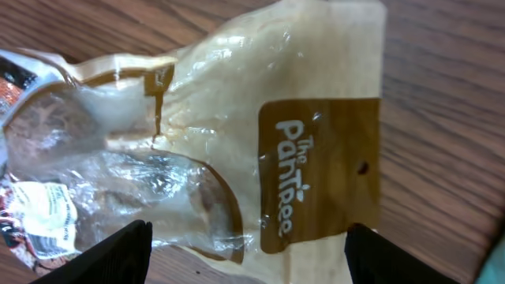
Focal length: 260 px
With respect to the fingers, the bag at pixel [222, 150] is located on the left.
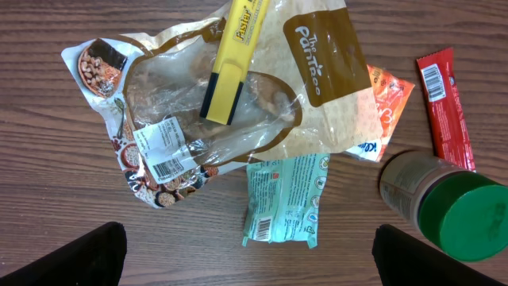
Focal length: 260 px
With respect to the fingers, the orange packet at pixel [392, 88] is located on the right.
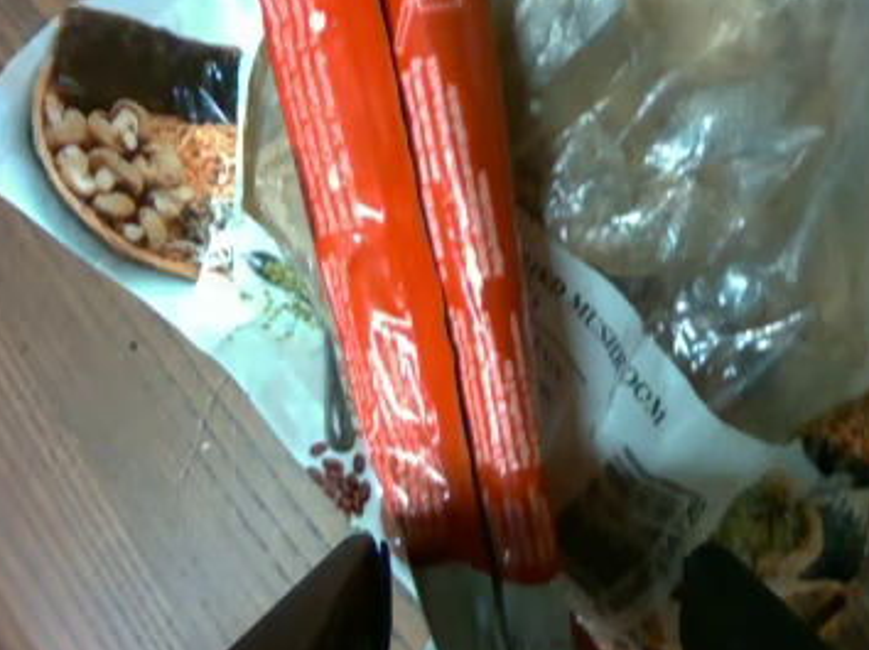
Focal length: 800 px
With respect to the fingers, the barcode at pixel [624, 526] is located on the right.
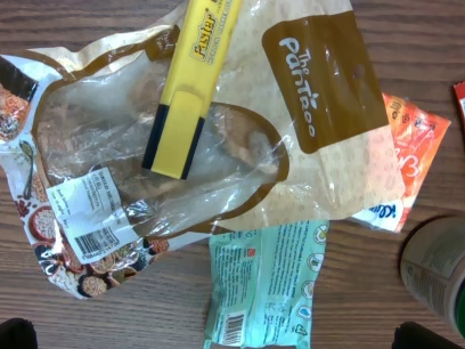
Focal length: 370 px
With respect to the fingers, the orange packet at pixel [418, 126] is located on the right.
